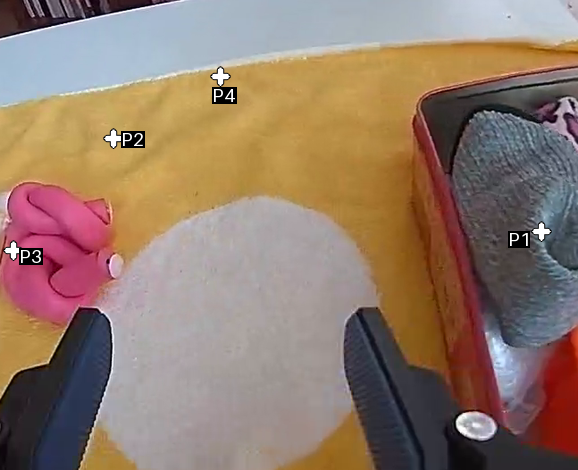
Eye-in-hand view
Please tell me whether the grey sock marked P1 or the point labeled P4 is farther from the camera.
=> The point labeled P4.
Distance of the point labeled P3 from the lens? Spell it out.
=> Two hundred seventy-three millimetres.
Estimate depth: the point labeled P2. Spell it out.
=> Three hundred sixty-two millimetres.
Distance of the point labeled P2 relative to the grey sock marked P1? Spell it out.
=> Two hundred ninety-nine millimetres.
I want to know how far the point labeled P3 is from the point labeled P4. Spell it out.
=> Two hundred two millimetres.
